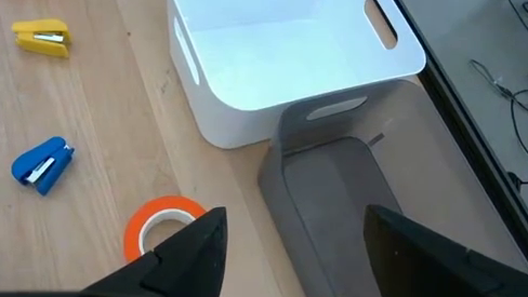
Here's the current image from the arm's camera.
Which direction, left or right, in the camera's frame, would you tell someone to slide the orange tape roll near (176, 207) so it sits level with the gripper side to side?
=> right
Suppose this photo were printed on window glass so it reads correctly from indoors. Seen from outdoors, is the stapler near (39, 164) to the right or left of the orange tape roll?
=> right
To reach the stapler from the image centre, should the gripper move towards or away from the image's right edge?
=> away from
